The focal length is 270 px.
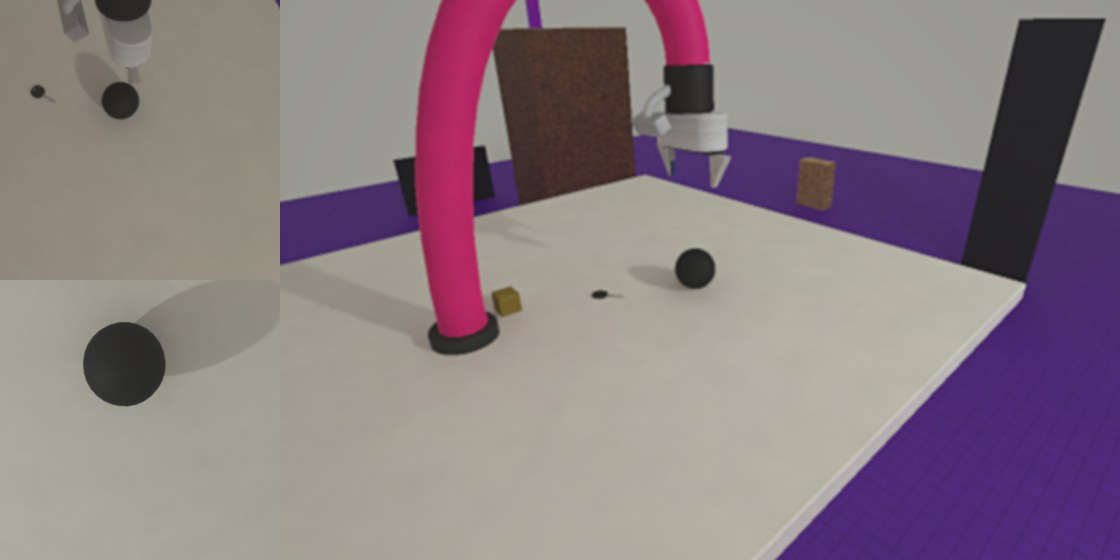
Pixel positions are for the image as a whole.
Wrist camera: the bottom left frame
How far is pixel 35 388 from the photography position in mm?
266

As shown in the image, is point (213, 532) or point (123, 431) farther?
point (213, 532)

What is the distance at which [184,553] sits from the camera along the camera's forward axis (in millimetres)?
352

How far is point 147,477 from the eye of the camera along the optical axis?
305 millimetres

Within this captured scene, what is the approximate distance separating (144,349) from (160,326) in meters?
0.06

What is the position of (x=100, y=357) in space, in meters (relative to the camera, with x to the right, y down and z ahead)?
(-0.028, -0.044, 0.190)

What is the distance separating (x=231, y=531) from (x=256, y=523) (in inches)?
1.23

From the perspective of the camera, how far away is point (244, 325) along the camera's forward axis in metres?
0.23

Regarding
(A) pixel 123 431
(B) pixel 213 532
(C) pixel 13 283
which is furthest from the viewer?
(B) pixel 213 532

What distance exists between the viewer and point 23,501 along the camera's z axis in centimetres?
32.8

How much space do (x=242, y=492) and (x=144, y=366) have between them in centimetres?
20.0

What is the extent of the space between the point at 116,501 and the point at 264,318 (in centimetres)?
24.3

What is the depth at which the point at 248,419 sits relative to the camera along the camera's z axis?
0.27 metres

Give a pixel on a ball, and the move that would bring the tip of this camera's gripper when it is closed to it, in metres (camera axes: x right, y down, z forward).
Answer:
(124, 364), offset (-0.007, -0.058, 0.093)

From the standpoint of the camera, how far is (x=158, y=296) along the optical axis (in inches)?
8.95

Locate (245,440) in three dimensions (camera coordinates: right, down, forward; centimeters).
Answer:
(10.7, 2.1, 28.1)

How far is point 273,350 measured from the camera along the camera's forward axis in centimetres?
24.3
